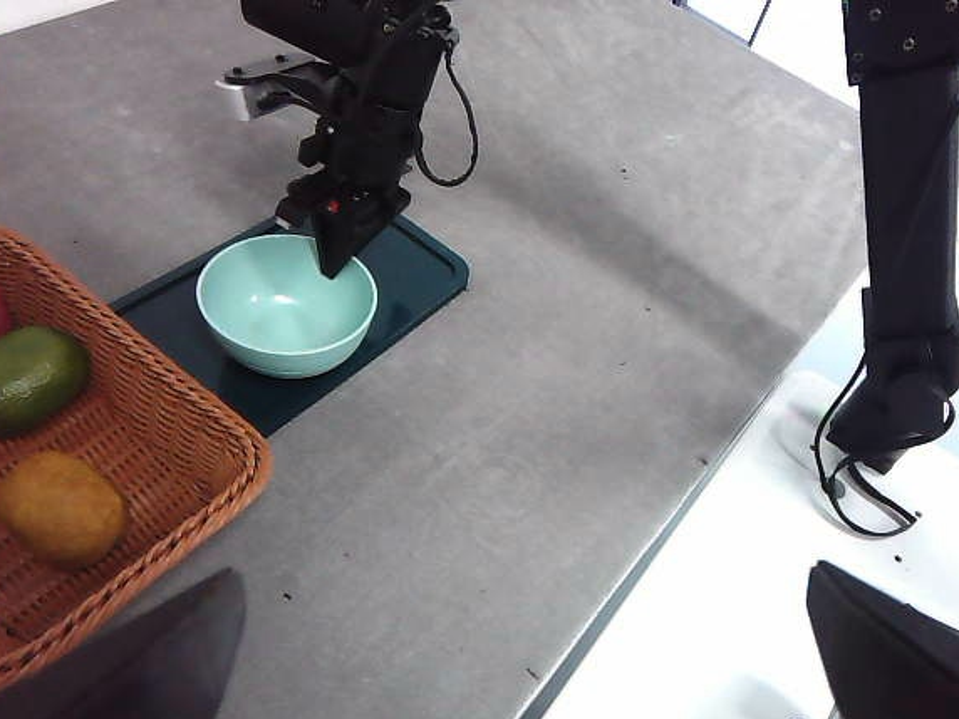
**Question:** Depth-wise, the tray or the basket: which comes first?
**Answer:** basket

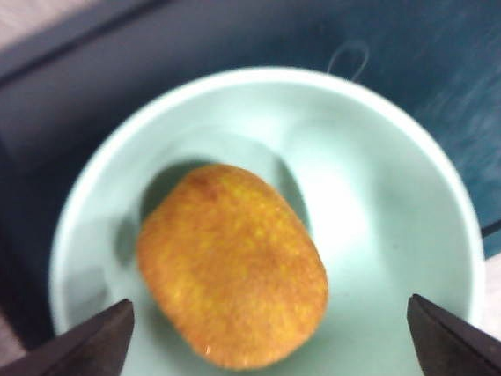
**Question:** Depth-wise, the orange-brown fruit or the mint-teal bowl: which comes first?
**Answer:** orange-brown fruit

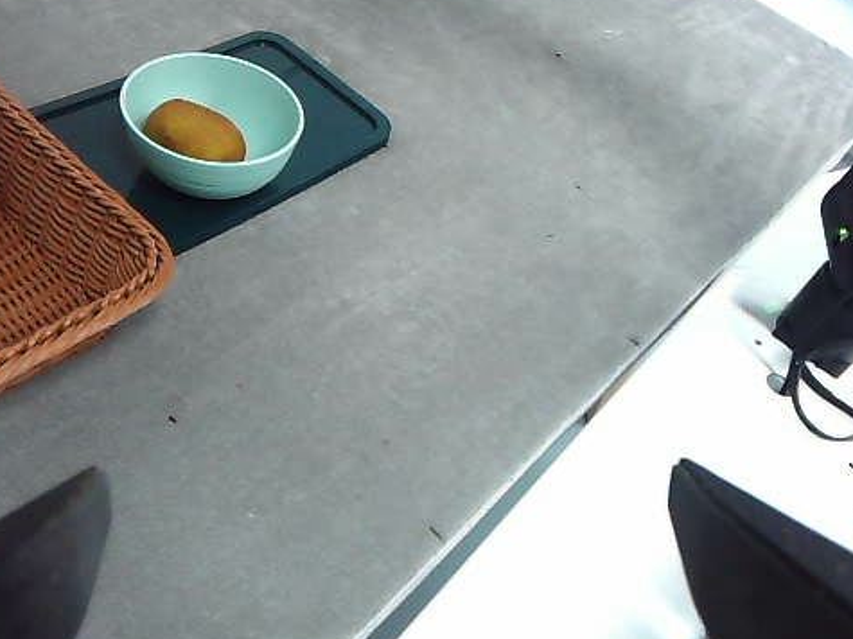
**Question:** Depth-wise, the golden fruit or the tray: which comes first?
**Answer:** golden fruit

